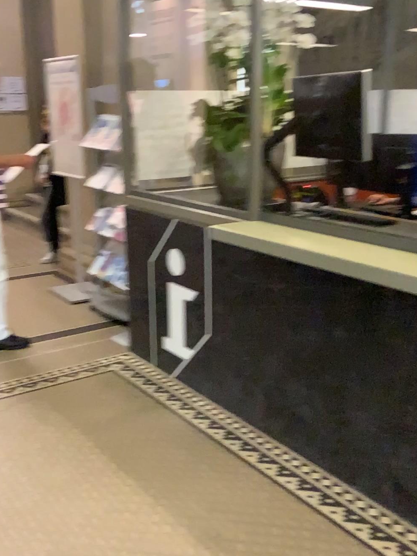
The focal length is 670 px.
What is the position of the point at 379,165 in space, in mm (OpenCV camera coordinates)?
(994, -655, 3955)

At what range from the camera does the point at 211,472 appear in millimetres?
2816

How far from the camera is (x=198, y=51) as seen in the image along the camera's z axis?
446 cm

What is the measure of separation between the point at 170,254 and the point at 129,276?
1.43 ft

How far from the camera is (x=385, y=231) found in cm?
258

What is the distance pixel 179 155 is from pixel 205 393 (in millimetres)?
1398

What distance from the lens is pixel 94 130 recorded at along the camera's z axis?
15.8 ft

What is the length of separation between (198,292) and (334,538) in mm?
1507

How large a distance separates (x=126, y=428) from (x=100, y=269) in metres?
1.94

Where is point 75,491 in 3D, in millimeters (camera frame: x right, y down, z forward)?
(-534, 856, 2667)

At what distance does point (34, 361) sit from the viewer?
4035 mm

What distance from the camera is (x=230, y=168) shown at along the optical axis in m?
3.39

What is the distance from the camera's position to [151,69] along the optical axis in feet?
15.1

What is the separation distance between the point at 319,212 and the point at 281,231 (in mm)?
539

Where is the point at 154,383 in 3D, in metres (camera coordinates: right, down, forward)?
(-0.30, 0.59, 3.70)

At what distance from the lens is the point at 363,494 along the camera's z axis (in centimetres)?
261

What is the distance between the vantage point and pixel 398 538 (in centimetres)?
236

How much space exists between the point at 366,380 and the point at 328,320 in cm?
29
